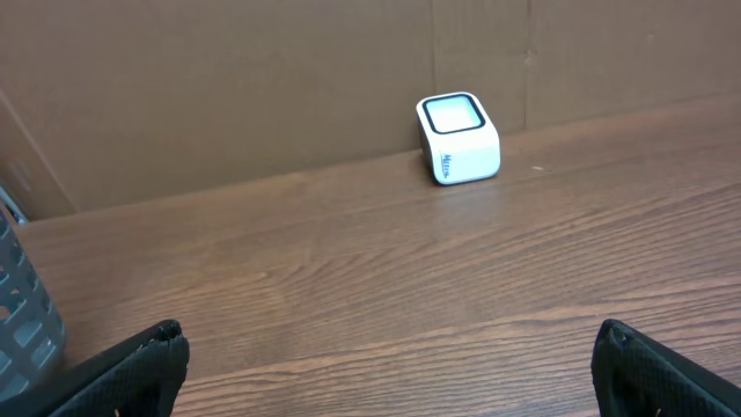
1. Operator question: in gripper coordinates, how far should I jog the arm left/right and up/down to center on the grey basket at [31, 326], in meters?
0.239 meters to the left, 0.117 meters down
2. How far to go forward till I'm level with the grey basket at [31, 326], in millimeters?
~128 millimeters
